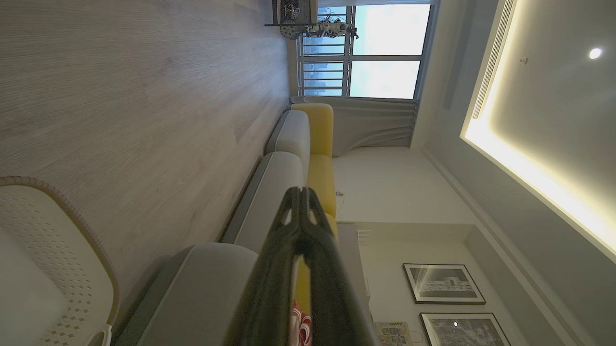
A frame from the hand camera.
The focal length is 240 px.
<question>How far back from the lens is the point at (319, 47) in m?</question>
<answer>Approximately 3.60 m.</answer>
<question>camera-to-point at (372, 82) minus camera-to-point at (520, 85) in m?</question>
<answer>Approximately 1.49 m.</answer>
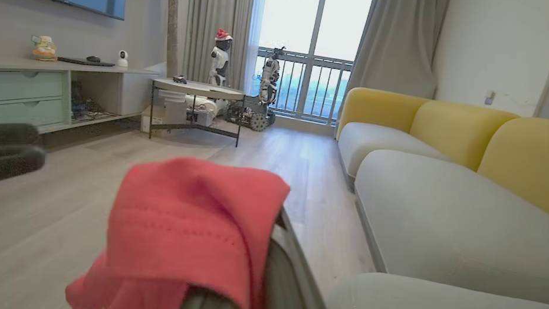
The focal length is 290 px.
<question>How far back from the lens is the point at (502, 178) in m?</question>
<answer>Approximately 1.44 m.</answer>
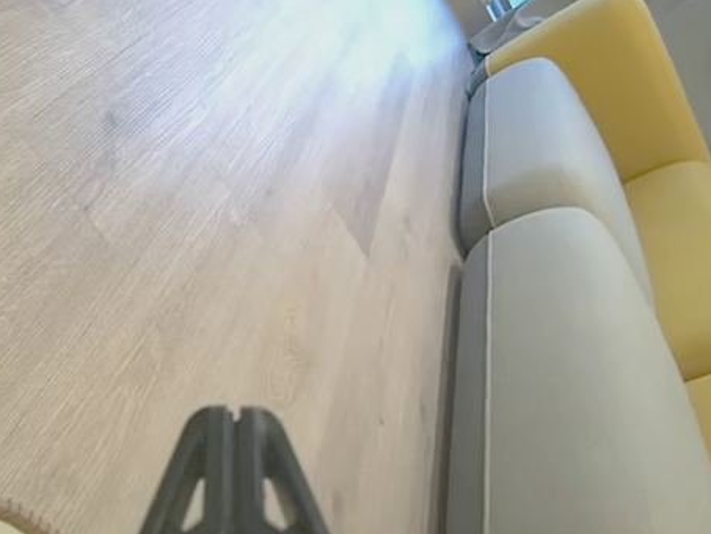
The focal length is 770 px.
<question>How far back from the lens is the point at (432, 476) in m?</question>
<answer>Approximately 1.31 m.</answer>
